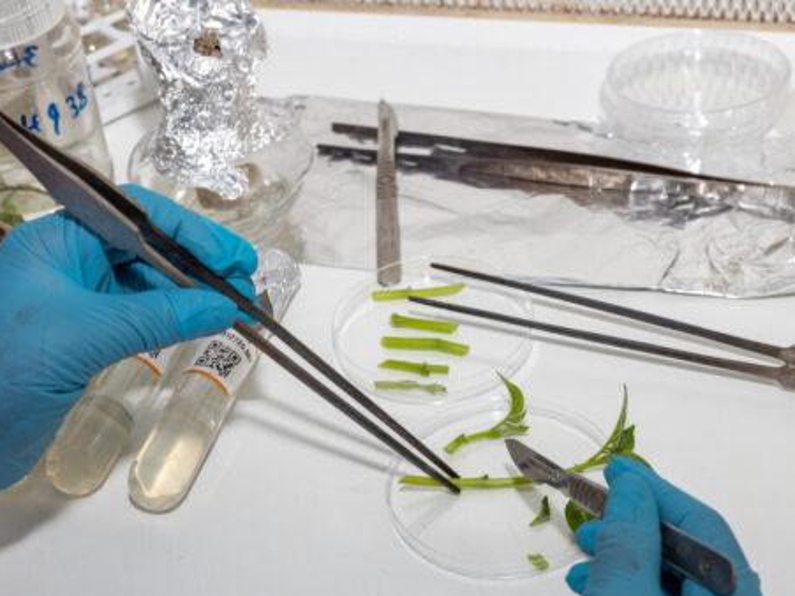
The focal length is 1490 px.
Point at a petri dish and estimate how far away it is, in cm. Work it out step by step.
Location: (492, 510)
Opposite edges: (413, 551), (594, 425)
Size in the image = √((594 − 413)² + (551 − 425)²) = 221 px
True size ≈ 8.6 cm
Distance = focal length × true size / size in the image = 1490 × 8.6 / 221 = 58.0 cm
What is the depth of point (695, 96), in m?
0.763
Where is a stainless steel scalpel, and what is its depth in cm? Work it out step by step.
Location: (596, 505)
Opposite edges: (506, 445), (735, 584)
Size in the image = √((735 − 506)² + (584 − 445)²) = 268 px
True size ≈ 9.1 cm
Distance = focal length × true size / size in the image = 1490 × 9.1 / 268 = 50.6 cm
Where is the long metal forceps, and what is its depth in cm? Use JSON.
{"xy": [170, 258], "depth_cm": 56.2}
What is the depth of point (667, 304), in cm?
65.8
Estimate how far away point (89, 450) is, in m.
0.601
